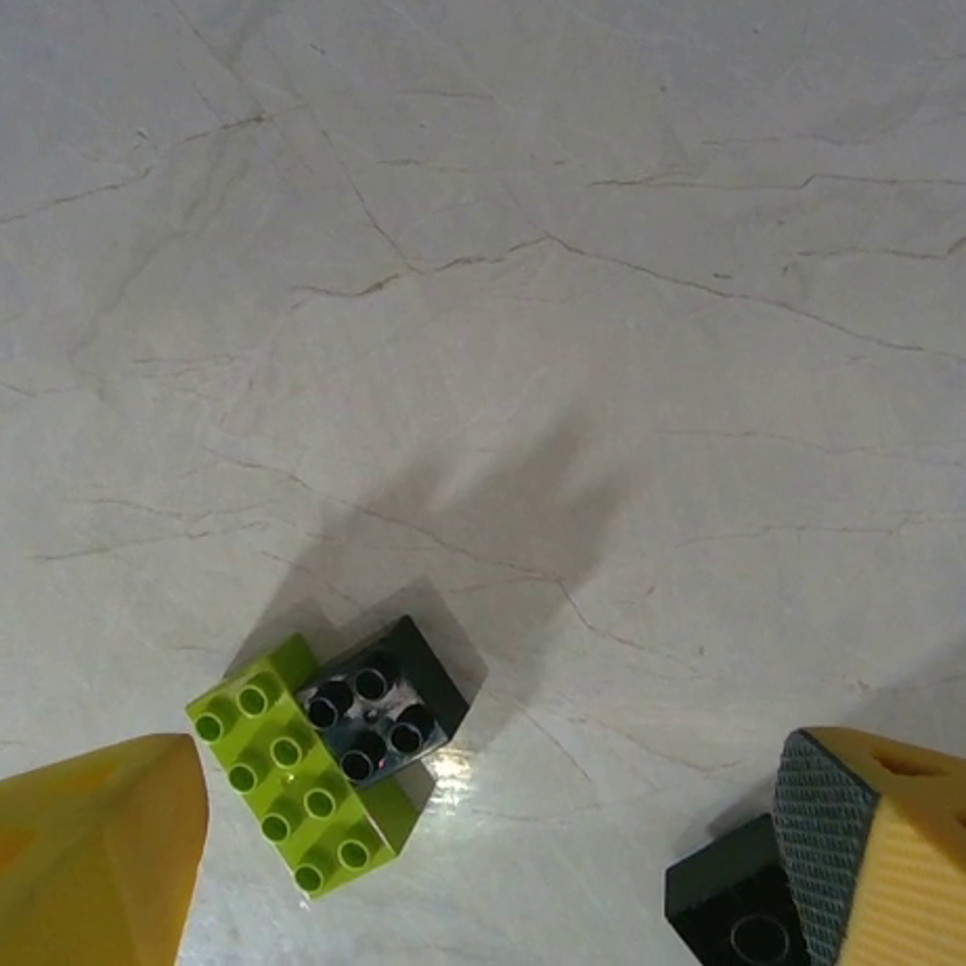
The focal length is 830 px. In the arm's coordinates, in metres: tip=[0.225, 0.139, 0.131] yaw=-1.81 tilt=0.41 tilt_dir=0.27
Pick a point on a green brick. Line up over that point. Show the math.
Green brick: at (332, 830)
Where the gripper would land: (587, 552)
Error right in the image ≈ -0.065 m
Error up in the image ≈ -0.074 m
Image right, in the arm's axes = (cos(yaw), sin(yaw)) = (cos(-1.81), sin(-1.81)) = (-0.237, -0.972)
Image up, in the arm's axes = (-sin(yaw), cos(yaw)) = (0.972, -0.237)
Move = error right × image right + error up × image up = -0.065 × (-0.237, -0.972) + (-0.074) × (0.972, -0.237) = (-0.057, 0.081) m
New position = tip + move = (0.225, 0.139) + (-0.057, 0.081) = (0.168, 0.220) m
Length of the move = √((-0.057)² + 0.081²) = 0.099 m
Lined up before moving (within 0.02 m)? 0.099 ≥ 0.02, so no
